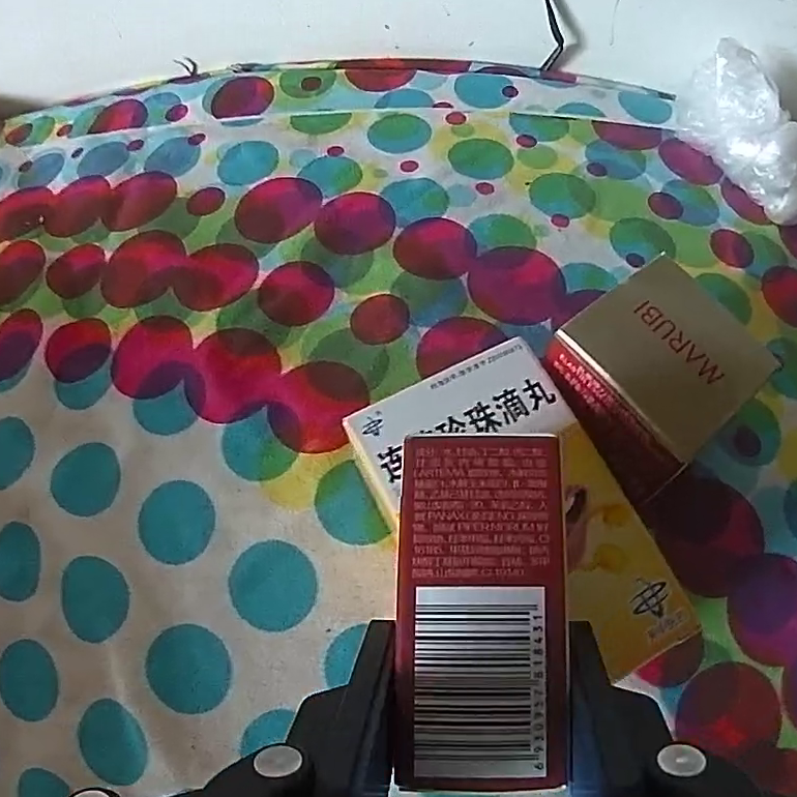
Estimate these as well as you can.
Would you mind estimating how wide the gold MARUBI box at column 665, row 366 is? No need to be exact.
About 4 cm.
How far from the camera would you say the gold MARUBI box at column 665, row 366 is? No need to be exact.
Approximately 14 cm.
How far away from the viewer does the narrow red box at column 480, row 593 sit? No need to be exact.
10 cm.
please estimate depth for the yellow box at column 640, row 593
No need to be exact.
Roughly 14 cm from the viewpoint.
